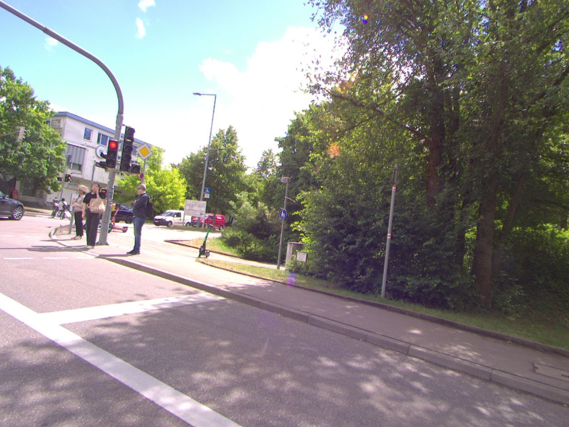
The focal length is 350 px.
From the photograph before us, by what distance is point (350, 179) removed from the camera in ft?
30.2

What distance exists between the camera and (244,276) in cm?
879

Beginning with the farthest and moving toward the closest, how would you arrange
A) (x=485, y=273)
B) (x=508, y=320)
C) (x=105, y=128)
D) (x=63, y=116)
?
(x=105, y=128) > (x=63, y=116) > (x=485, y=273) > (x=508, y=320)

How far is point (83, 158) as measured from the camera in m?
41.6

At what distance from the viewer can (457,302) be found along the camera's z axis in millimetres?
8012

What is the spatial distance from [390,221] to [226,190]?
2262 cm

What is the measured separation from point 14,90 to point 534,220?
3907cm

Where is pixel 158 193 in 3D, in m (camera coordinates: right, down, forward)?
(-15.79, -2.43, 45.02)

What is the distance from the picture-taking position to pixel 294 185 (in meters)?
24.2

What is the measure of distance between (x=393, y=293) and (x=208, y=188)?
805 inches

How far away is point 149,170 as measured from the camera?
5139cm

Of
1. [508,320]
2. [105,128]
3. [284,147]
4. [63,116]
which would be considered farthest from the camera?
[105,128]

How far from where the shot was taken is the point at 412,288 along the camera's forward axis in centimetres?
806

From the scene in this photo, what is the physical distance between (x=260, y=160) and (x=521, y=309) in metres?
30.0

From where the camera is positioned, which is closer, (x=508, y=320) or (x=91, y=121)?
(x=508, y=320)

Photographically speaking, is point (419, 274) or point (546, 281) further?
point (546, 281)

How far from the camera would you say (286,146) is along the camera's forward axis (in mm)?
25403

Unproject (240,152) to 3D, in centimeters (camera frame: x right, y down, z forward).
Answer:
(-369, -494, 3000)

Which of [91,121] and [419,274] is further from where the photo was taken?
[91,121]

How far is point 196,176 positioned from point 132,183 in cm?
2065

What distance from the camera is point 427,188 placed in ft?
32.6

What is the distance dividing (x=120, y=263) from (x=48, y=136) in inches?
1380

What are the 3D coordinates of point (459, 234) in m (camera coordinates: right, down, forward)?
(3.89, 0.44, 7.63)
